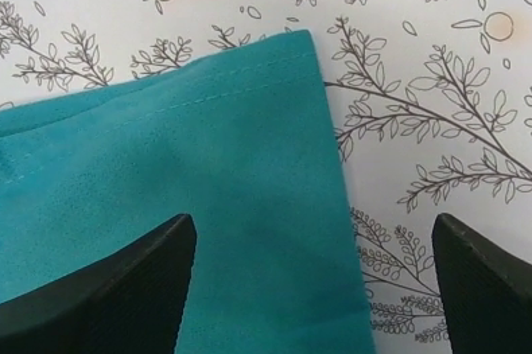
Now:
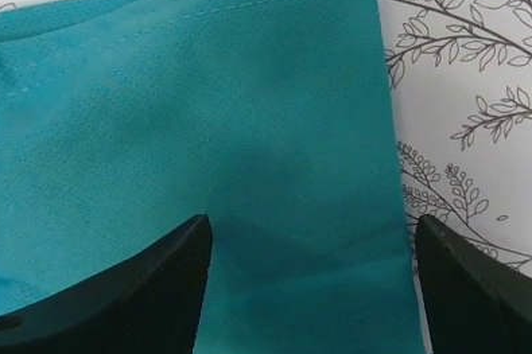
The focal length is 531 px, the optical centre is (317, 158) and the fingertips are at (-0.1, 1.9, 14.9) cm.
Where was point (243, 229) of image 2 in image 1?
[217, 292]
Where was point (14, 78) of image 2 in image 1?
[11, 168]
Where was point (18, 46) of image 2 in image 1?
[15, 140]
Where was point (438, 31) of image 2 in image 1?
[379, 111]
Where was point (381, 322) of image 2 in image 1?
out of view
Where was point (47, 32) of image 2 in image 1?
[41, 127]
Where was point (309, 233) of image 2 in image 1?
[277, 293]
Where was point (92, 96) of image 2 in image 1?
[80, 181]
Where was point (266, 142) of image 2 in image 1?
[234, 213]
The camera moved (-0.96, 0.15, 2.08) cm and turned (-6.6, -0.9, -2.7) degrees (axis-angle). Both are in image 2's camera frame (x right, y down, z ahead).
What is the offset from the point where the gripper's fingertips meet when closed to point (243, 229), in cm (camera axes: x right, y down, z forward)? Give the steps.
Same point in image 1: (217, 292)
Lens distortion: small
Corrected for the turn = (217, 292) rotated by (6.6, 0.9, 2.7) degrees = (223, 224)
Parallax in x = 223 - 243 = -20 px
Pixels from centre = 223 - 317 = -94 px
Depth = (focal length · move right - pixels from centre · move ahead) / parallax = (531 · (-0.96) - (-94) · 2.08) / (-20) = (-509.76 - (-195.52)) / (-20) = -314.24 / (-20) = 15.7 cm
Right of the camera = (x - centre x) · depth / focal length = (243 - 317) · 15.7 / 531 = -2.2 cm
Down from the camera = (y - centre y) · depth / focal length = (229 - 158) · 15.7 / 531 = 2.1 cm
From the fingertips = (right, down, depth) - fingertips = (-2.2, 2.1, 15.7) - (-0.1, 1.9, 14.9) = (-2.1, 0.2, 0.8) cm
If I closed now, would that point be between the fingertips? maybe
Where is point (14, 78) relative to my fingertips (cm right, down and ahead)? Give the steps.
Same point in image 1: (11, 168)
Lens distortion: small
Corrected for the turn = (11, 168) rotated by (6.6, 0.9, 2.7) degrees = (22, 93)
Parallax in y = 93 - 78 = 15 px
Pixels from centre = 93 - 158 = -65 px
Depth = (focal length · move down - pixels from centre · move ahead) / parallax = (531 · 0.15 - (-65) · 2.08) / 15 = (79.65 - (-135.2)) / 15 = 214.85 / 15 = 14.3 cm
Right of the camera = (x - centre x) · depth / focal length = (14 - 317) · 14.3 / 531 = -8.2 cm
Down from the camera = (y - centre y) · depth / focal length = (78 - 158) · 14.3 / 531 = -2.2 cm
From the fingertips = (right, down, depth) - fingertips = (-8.2, -2.2, 14.3) - (-0.1, 1.9, 14.9) = (-8.1, -4.1, -0.6) cm
If I closed now, would that point be between the fingertips? no
